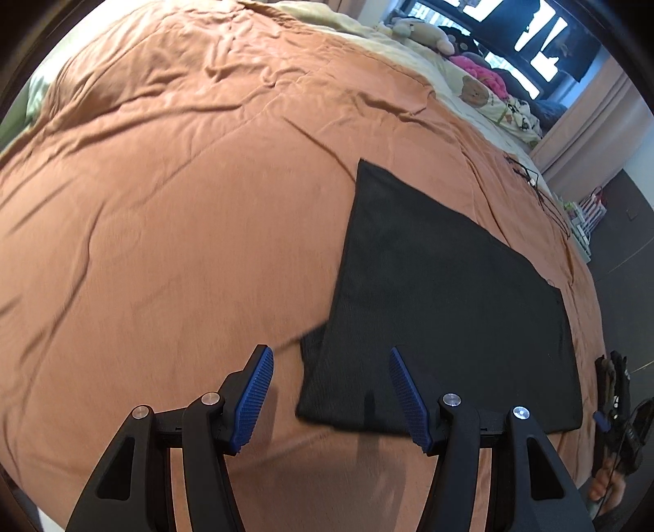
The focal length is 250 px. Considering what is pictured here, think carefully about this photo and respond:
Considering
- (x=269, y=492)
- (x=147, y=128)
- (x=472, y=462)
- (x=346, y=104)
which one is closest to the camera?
(x=472, y=462)

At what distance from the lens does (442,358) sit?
194mm

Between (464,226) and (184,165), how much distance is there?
34.8 cm

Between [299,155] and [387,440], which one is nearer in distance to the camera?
[387,440]

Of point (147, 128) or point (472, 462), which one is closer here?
point (472, 462)

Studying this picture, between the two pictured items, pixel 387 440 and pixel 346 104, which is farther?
pixel 346 104

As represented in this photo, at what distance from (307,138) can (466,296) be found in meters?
0.271

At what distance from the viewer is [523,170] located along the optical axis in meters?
0.628

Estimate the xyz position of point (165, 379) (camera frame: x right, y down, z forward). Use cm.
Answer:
(-10.1, 5.9, 12.4)

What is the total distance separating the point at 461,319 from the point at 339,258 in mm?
134

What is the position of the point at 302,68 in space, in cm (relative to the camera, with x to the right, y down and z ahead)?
(-5.3, -43.5, 36.7)

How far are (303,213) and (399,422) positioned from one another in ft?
0.626

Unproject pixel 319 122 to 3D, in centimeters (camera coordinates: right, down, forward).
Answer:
(-1.5, -23.8, 31.6)

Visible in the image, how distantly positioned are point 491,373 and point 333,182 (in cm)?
26.2

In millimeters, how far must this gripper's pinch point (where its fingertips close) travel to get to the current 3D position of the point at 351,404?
52

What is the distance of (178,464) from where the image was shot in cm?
9.9

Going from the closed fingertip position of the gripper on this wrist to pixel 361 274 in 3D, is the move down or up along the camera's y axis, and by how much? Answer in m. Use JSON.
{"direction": "up", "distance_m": 0.043}

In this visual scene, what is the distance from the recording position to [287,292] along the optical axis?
18.1cm

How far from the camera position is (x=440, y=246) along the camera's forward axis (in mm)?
261

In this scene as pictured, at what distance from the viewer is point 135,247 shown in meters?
0.152

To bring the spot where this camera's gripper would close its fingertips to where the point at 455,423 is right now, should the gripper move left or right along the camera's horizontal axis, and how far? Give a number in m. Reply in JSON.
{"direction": "right", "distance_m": 0.039}

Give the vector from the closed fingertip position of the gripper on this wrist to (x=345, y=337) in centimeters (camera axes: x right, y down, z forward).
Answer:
(1.2, 0.3, 4.4)

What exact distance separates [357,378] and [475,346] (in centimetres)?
13.6

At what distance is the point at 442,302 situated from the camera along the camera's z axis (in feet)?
0.732

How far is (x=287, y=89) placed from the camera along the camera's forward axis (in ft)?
1.110

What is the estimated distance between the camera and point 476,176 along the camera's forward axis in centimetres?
41.9

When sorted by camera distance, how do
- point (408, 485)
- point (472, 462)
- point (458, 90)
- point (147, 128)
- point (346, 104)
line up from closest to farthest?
point (472, 462) → point (408, 485) → point (147, 128) → point (346, 104) → point (458, 90)
